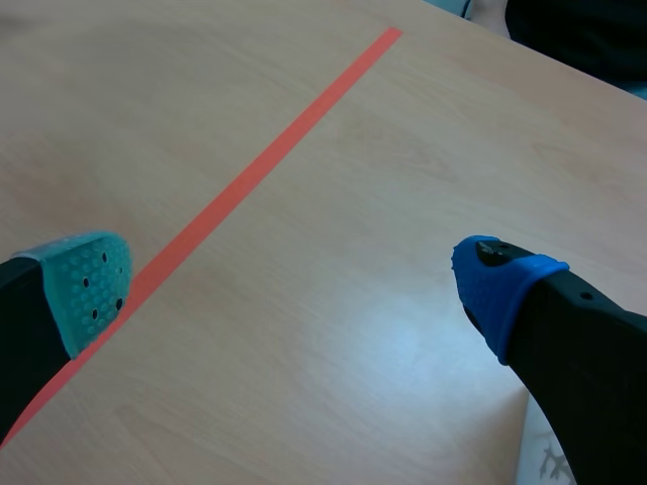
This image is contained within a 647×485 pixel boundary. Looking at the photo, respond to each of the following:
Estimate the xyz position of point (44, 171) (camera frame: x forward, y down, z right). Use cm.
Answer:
(34.4, -6.1, -25.1)

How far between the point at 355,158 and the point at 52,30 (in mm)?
369

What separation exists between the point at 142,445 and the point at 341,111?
13.84 inches

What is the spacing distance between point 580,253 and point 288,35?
409mm

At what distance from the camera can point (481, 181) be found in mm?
409

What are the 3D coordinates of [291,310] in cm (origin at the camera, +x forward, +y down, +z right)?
(31.3, 5.6, -3.0)

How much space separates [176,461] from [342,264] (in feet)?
0.610

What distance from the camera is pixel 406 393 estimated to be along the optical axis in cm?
29.5

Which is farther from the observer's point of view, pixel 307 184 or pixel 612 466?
pixel 307 184

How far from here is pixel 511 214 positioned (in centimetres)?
39.3

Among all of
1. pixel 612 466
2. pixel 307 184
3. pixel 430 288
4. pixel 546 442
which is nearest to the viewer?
pixel 612 466

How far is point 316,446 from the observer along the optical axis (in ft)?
0.882

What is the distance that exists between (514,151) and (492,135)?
29 millimetres

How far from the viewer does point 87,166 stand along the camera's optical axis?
352mm

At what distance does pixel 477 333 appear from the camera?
32.6cm

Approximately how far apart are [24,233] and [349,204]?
0.270 meters

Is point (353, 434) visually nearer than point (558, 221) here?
Yes

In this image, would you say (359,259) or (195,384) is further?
(359,259)

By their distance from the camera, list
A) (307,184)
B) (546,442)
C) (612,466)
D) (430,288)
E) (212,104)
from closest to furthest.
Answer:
(612,466) → (546,442) → (430,288) → (307,184) → (212,104)

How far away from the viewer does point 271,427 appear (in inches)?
10.64

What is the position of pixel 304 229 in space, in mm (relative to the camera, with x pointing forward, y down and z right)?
(350, -9, -22)

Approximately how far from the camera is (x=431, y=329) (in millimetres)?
322

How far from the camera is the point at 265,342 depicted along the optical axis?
0.298m
